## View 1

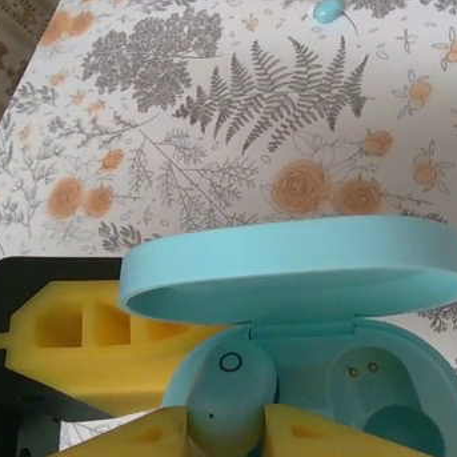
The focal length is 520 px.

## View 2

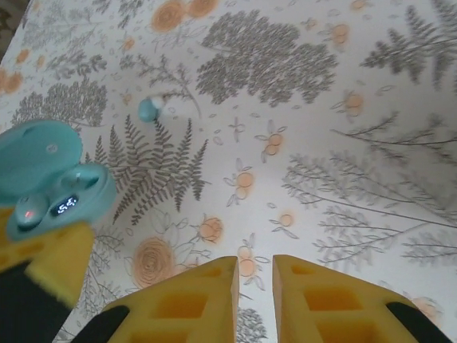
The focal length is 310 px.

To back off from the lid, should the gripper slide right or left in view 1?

left

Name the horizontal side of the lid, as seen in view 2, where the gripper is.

right

